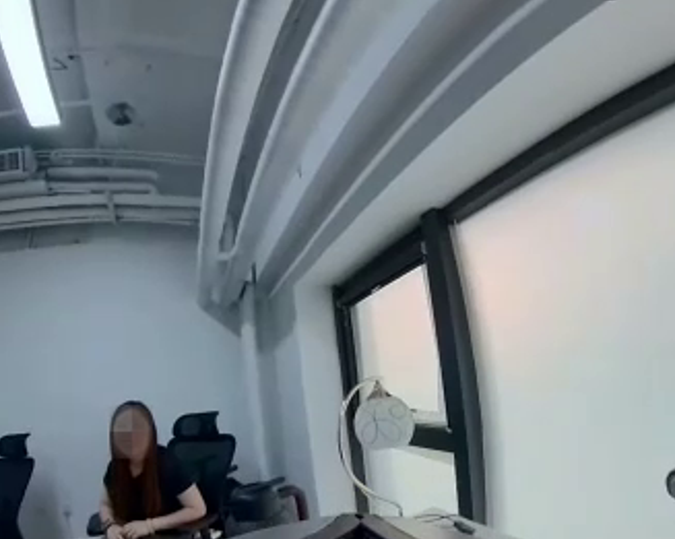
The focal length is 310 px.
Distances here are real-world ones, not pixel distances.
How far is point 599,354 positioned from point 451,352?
0.498m

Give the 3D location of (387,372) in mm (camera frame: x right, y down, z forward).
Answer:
(262, 538, 1565)

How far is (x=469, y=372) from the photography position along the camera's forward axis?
1.015 metres

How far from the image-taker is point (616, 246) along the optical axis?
26.91 inches

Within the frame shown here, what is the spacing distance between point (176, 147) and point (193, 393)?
6.634 feet

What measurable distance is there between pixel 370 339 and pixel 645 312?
132.5 centimetres

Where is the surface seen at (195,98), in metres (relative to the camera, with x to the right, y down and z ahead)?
(-0.983, -1.243, 2.116)

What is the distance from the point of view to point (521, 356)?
0.905 meters

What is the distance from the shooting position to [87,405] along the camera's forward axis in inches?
76.33

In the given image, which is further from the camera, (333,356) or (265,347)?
(265,347)

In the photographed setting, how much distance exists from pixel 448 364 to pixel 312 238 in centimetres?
94.2

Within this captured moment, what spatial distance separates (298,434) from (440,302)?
1.277 metres

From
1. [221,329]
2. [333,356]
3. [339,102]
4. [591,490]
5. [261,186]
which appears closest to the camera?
[591,490]

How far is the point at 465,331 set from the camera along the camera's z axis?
1.074 metres

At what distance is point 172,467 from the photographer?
111.9cm

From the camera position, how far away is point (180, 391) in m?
2.295

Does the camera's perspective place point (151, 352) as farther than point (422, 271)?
Yes

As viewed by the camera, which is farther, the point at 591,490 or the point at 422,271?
the point at 422,271

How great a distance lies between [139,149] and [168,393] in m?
2.003

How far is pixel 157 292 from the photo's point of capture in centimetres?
253.7

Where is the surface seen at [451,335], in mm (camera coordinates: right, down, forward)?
(411, 226, 1065)

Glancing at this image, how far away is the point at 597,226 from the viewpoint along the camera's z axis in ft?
2.423

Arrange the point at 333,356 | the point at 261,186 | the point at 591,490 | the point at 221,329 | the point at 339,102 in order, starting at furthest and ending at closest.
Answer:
the point at 221,329
the point at 333,356
the point at 261,186
the point at 339,102
the point at 591,490
